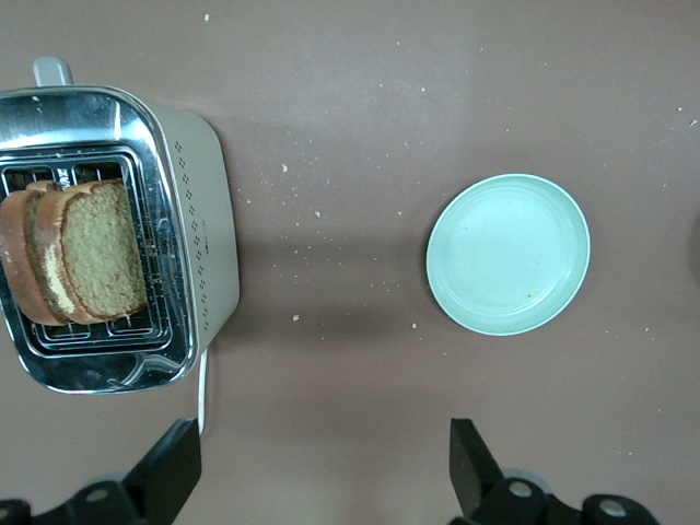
Hooking the toaster and towing it rightward across the picture would take it which way, toward the centre or away from the centre?
Toward the centre
Would turning the camera right swing it away from or toward the toaster?
Away from
Is a rightward sweep from the image centre the one that risks meeting the blue plate at (509, 246)?
Yes
